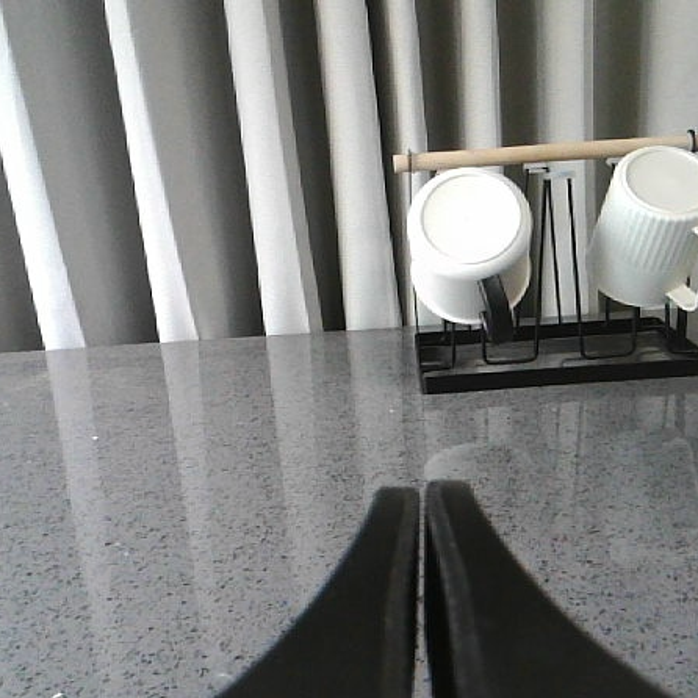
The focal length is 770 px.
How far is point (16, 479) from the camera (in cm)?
48.9
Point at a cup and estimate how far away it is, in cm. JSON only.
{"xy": [653, 230], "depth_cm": 54.3}
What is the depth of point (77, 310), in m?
0.78
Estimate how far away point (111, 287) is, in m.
0.80
